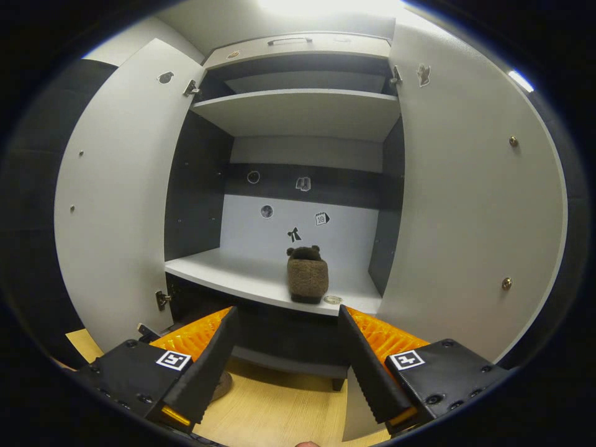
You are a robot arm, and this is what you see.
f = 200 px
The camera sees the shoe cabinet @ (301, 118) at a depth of 46.7cm.
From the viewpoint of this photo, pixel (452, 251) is 14.3cm away.
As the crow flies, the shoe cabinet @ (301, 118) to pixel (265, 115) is 9.7cm.
